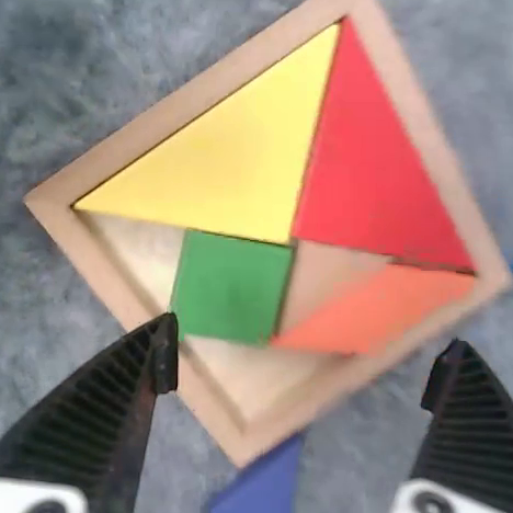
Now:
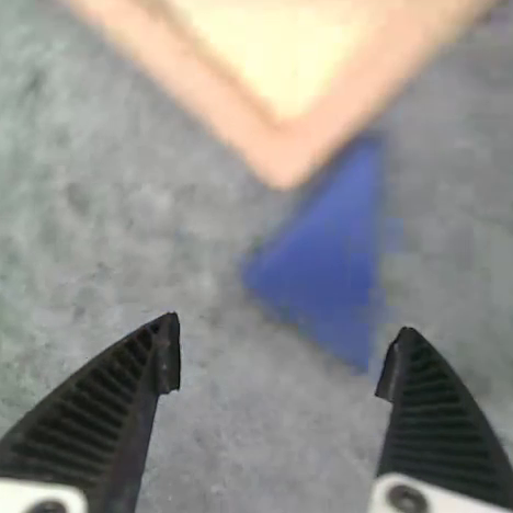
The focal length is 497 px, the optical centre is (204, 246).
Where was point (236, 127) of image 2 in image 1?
[218, 425]
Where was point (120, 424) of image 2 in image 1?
on the gripper
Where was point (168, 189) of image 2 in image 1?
[161, 450]
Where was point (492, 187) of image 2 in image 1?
[369, 470]
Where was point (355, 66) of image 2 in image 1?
[295, 399]
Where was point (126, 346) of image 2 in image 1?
on the gripper
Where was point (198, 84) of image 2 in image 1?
[199, 396]
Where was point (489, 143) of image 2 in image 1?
[368, 443]
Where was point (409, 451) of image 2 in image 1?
on the gripper
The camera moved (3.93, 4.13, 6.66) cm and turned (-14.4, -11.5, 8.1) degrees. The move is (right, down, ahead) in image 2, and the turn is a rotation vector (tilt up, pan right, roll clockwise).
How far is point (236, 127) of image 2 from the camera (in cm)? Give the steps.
In image 1: (218, 425)
Lens distortion: small
With the camera's turn undone = (218, 425) rotated by (14.4, 11.5, -8.1) degrees = (332, 286)
Shift in y = 286 - 127 = 159 px
Pixels from centre = 286 - 246 = 40 px
Depth = (focal length * move down - pixels from centre * move ahead) / shift = (497 * 4.13 - 40 * 6.66) / 159 = (2052.61 - 266.4) / 159 = 1786.21 / 159 = 11.2 cm
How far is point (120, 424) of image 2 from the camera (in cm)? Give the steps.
In image 1: it moves with the camera, so can't triangulate
Depth: about 8.9 cm
